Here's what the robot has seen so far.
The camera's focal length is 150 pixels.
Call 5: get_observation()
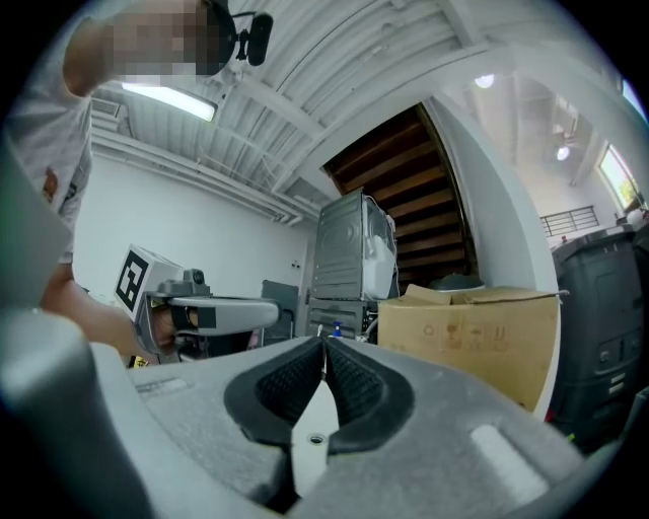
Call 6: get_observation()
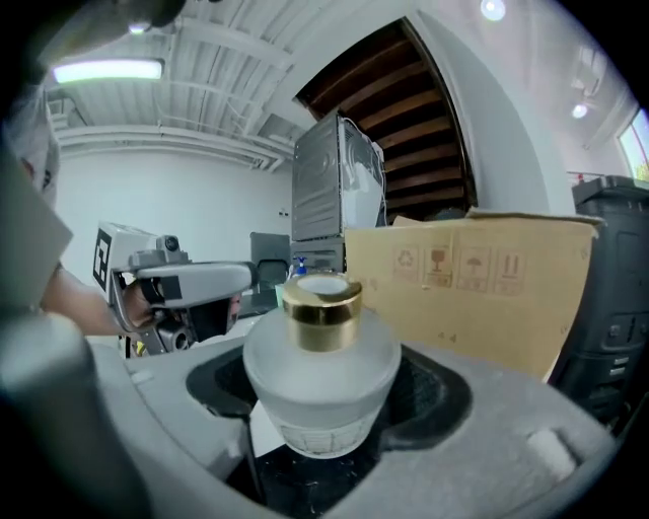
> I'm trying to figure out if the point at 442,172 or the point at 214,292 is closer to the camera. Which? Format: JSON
{"answer": "point at 214,292"}
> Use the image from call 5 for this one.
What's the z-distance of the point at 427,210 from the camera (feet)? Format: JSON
{"answer_ft": 5.6}
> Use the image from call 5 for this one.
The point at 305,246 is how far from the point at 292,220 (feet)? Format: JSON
{"answer_ft": 2.2}
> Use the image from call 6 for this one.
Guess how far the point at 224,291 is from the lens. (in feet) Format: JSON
{"answer_ft": 0.3}
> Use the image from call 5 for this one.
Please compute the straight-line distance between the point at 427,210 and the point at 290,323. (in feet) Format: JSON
{"answer_ft": 8.7}
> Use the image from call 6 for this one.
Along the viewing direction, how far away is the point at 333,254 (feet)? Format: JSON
{"answer_ft": 2.8}
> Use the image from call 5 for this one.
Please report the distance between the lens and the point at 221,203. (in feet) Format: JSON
{"answer_ft": 7.1}
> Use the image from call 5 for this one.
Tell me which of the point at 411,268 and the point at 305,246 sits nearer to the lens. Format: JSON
{"answer": "point at 411,268"}
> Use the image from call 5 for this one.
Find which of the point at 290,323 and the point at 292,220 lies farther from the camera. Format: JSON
{"answer": "point at 292,220"}
